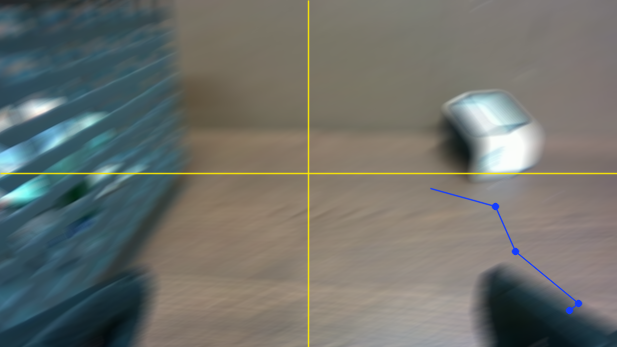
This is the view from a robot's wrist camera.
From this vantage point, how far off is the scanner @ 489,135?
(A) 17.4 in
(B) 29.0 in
(A) 17.4 in

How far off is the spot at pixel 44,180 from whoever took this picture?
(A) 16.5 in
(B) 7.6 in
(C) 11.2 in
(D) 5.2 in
(B) 7.6 in

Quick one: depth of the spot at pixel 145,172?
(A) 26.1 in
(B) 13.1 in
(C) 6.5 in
(B) 13.1 in

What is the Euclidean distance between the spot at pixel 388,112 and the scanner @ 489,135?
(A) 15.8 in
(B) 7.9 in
(B) 7.9 in

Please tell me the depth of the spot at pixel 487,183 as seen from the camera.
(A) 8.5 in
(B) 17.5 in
(B) 17.5 in

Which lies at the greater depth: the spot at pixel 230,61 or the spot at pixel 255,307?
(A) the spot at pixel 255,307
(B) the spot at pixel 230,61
(B) the spot at pixel 230,61

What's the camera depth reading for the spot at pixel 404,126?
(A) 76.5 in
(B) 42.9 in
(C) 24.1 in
(C) 24.1 in

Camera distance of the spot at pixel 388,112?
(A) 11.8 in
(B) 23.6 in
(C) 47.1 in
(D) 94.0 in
(B) 23.6 in

